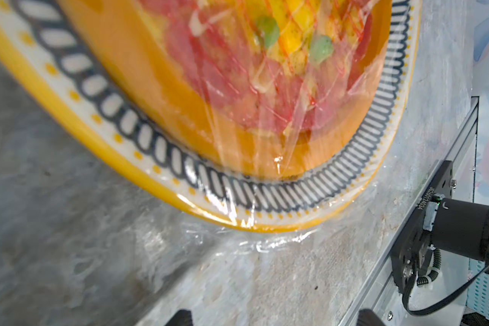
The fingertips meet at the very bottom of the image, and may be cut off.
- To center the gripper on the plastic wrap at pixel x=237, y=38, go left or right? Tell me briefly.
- Pretty sure it's left.
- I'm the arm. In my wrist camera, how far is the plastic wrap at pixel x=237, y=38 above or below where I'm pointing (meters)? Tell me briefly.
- Around 0.087 m up, I think.
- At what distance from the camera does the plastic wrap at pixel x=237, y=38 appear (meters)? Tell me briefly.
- 0.103 m from the camera.
